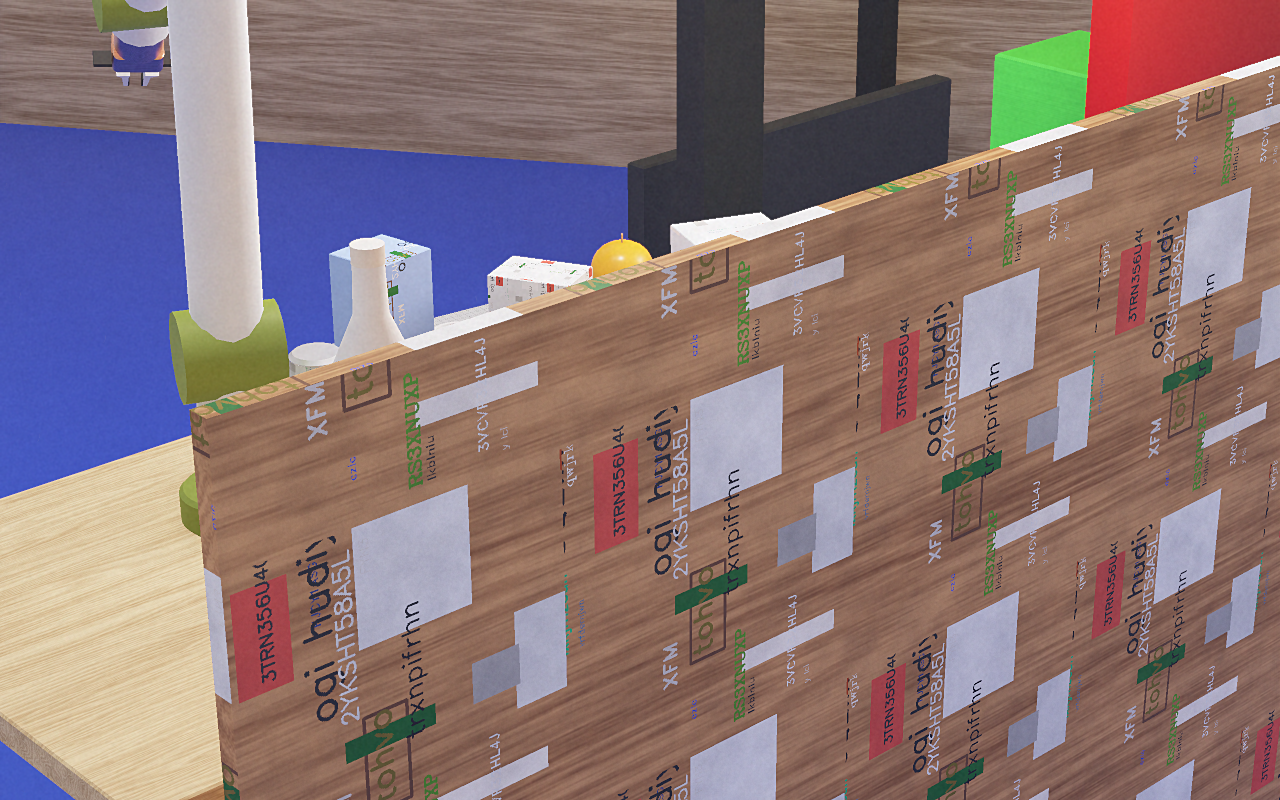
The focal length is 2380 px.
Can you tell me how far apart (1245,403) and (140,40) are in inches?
45.50

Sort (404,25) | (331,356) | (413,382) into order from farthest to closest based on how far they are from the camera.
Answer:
(404,25) > (331,356) > (413,382)

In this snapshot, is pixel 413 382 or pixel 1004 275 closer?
pixel 413 382

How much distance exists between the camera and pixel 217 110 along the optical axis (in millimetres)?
2018

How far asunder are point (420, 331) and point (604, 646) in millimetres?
614

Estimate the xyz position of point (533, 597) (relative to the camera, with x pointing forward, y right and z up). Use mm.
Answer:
(1750, -78, -145)

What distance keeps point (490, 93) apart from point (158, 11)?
301.6cm

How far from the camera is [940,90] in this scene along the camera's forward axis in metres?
4.888

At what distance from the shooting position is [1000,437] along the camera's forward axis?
2.095m

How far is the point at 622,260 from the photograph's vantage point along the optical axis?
2.701m

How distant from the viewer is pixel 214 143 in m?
2.032

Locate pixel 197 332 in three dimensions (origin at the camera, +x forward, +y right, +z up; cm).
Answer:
(212.1, -39.4, 6.0)

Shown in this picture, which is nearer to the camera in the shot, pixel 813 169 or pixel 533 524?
pixel 533 524

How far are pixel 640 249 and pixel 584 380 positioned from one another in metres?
1.011

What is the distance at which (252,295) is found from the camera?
6.954ft

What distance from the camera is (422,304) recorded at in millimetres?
2337

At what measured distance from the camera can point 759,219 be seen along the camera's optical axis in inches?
109.11

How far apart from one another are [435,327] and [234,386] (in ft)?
1.661

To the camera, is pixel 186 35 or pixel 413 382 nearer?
pixel 413 382

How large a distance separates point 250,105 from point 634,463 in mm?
520

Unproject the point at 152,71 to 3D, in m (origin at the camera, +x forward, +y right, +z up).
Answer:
(2.470, -0.505, 0.341)

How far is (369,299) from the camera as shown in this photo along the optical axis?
203.9 cm

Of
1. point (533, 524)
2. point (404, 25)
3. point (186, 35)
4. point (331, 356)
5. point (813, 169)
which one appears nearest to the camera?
point (533, 524)
